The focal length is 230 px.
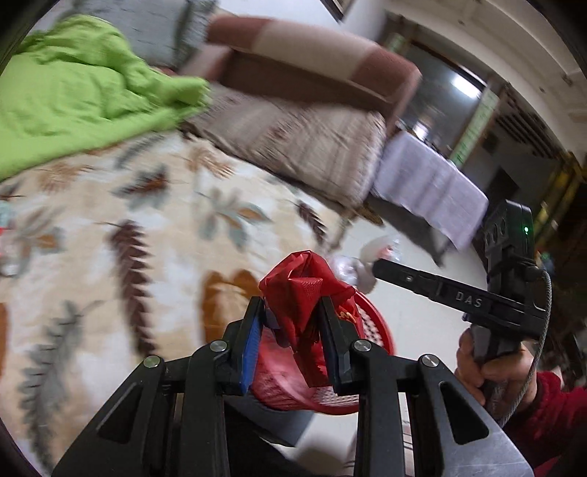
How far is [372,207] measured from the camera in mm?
1916

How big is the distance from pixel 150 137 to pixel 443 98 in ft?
12.474

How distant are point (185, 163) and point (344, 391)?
531 millimetres

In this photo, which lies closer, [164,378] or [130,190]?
[164,378]

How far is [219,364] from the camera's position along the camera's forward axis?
71 millimetres

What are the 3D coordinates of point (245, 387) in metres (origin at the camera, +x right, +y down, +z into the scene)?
(-0.016, 0.048, 0.064)

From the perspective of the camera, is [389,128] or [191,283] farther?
[389,128]

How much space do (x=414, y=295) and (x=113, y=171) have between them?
5.037 feet

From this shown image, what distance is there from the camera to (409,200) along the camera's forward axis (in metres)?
1.698

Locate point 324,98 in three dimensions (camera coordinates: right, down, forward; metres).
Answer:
(0.108, -0.494, 0.647)

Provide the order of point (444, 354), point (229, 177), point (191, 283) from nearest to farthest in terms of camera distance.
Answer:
1. point (191, 283)
2. point (229, 177)
3. point (444, 354)

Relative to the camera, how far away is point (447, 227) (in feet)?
5.277

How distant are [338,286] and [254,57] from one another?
3.128 feet

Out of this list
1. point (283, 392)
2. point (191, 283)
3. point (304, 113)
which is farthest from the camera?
point (304, 113)

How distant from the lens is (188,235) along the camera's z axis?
303 mm

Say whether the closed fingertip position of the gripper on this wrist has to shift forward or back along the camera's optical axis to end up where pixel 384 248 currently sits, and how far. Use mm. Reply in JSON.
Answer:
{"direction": "forward", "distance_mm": 74}

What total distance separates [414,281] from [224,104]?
76.1cm

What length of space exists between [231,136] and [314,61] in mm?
395

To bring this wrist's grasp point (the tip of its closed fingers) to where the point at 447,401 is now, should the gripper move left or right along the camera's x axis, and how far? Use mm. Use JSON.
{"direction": "right", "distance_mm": 52}

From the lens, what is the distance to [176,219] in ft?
1.036

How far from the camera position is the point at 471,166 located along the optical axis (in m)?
2.321

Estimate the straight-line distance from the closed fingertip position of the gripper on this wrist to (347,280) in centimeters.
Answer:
8.8

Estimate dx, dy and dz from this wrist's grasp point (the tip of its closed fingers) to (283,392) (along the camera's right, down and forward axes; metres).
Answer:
(-0.010, 0.118, 0.068)

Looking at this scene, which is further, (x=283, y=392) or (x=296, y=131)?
(x=296, y=131)

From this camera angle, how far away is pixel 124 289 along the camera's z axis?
199mm

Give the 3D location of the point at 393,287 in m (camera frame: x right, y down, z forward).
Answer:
(0.601, 0.255, 1.230)

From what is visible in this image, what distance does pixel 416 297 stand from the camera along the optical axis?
1.245 m
